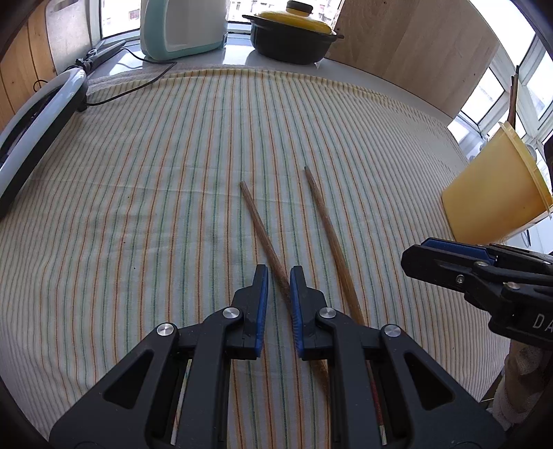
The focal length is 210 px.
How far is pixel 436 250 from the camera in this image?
0.09 m

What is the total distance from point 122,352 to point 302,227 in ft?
0.49

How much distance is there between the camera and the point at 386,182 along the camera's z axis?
19.8 cm

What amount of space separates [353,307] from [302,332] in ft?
0.23

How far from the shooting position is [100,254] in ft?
0.35

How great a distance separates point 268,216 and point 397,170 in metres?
0.17

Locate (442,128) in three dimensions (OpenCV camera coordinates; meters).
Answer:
(0.385, -0.210, 0.352)

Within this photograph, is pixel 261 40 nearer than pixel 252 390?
No

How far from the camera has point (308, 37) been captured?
0.25 m

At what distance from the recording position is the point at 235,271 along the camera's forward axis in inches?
4.94

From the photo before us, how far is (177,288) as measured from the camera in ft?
0.37

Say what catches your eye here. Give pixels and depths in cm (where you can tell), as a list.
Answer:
- striped cloth (138, 180): 13.7 cm
- wooden board (414, 45)
- teal rice cooker (183, 27)
- ring light (37, 127)
- yellow utensil bucket (494, 193)

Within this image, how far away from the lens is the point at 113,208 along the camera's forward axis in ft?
0.40

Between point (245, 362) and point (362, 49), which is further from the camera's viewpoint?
point (362, 49)

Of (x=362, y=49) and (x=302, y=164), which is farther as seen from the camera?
(x=362, y=49)

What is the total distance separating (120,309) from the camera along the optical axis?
0.310ft

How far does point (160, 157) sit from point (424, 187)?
28.5cm

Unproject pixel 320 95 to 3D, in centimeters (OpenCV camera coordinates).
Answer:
(5.9, -16.9, 25.4)
